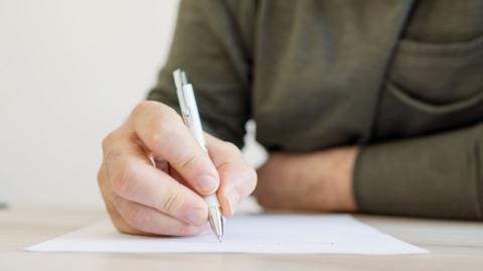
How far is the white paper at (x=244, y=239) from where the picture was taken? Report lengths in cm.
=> Somewhere near 63.2 cm.
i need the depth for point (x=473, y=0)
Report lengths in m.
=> About 0.840 m.
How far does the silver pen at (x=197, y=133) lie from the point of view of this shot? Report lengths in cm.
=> About 65.4 cm.
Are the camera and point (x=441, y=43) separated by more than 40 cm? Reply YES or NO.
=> YES
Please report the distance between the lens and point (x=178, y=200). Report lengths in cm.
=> I'd estimate 62.3 cm.
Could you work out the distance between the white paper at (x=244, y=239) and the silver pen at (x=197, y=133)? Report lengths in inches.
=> I get 3.3 in.
